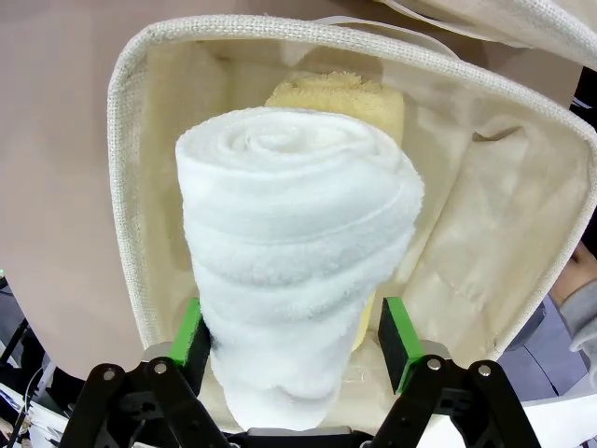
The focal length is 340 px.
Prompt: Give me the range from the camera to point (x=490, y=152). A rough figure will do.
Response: Roughly 21 cm

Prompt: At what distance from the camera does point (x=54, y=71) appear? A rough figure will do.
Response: Roughly 20 cm

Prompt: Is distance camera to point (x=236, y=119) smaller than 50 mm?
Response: No

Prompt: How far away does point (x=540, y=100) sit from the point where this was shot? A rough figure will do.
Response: Roughly 10 cm

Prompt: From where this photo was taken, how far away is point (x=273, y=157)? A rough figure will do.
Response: Roughly 9 cm

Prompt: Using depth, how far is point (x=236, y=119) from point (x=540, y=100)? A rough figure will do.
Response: Roughly 11 cm

